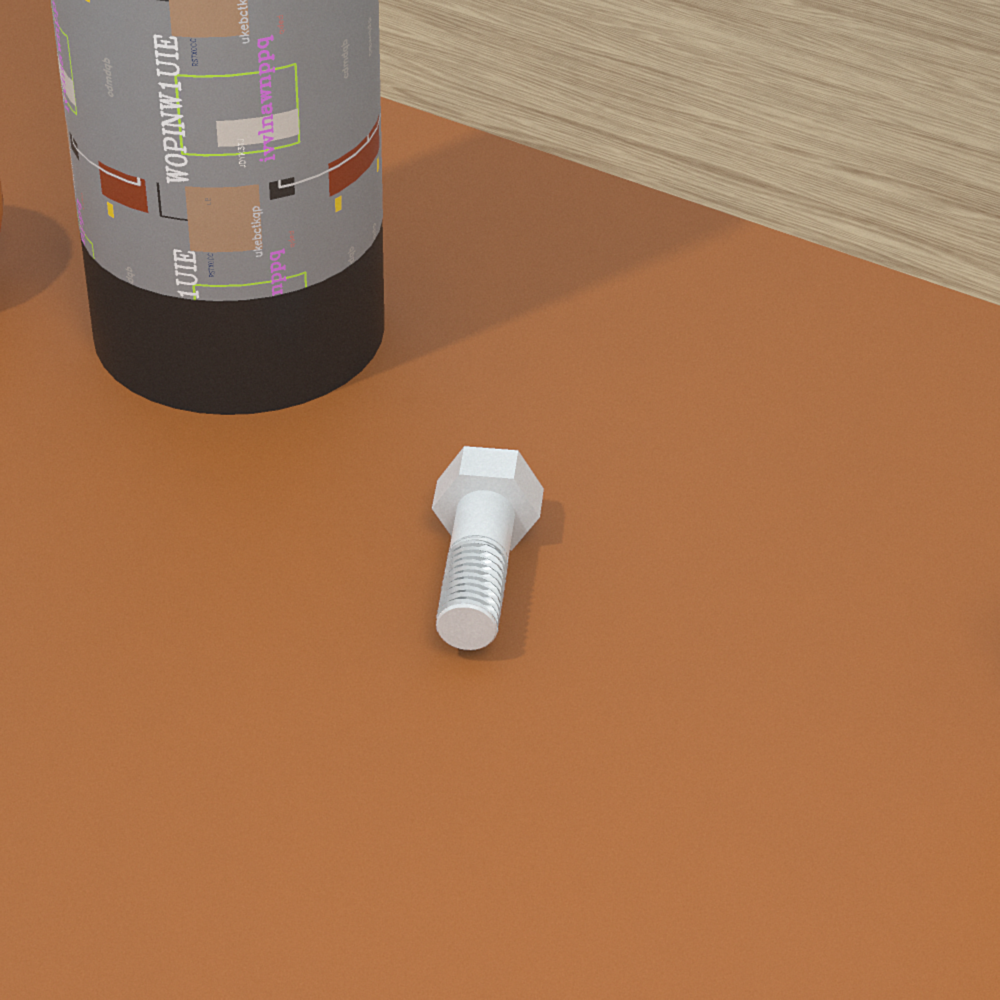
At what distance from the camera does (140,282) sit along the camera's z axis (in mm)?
615

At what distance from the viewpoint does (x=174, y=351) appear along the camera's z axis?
2.053 feet

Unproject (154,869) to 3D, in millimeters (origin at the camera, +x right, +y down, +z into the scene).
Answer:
(-79, 85, 508)

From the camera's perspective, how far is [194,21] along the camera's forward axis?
1.828 ft

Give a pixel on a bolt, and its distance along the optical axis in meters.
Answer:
(482, 538), 0.568 meters

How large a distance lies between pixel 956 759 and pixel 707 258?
0.222 meters

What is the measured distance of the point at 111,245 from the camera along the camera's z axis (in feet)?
2.015

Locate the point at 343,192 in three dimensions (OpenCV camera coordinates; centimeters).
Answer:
(-4.3, -8.5, 60.9)

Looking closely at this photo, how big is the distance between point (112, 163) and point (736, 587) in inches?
7.94

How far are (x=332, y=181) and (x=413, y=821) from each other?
184 mm

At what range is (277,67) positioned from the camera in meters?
0.571

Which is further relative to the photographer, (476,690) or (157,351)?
(157,351)

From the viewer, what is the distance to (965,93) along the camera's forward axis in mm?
2266

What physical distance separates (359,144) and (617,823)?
0.205m

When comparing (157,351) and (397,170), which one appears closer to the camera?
(157,351)

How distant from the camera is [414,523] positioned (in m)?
0.603

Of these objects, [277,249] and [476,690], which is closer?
[476,690]

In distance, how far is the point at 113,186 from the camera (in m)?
0.599
